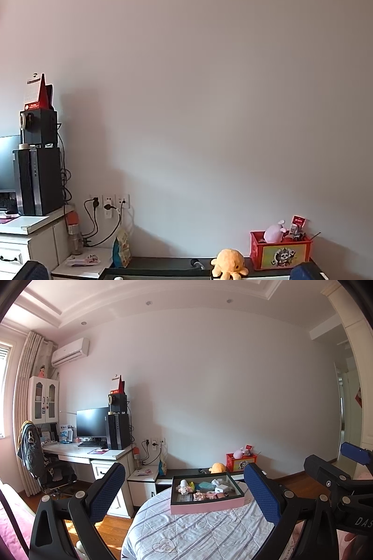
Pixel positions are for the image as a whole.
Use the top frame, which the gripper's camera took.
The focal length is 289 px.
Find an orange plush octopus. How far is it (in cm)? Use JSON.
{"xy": [230, 263], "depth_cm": 135.8}
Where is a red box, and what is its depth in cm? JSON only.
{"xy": [279, 251], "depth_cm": 140.6}
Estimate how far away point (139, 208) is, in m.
1.677
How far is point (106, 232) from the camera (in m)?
1.698
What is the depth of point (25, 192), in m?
1.393
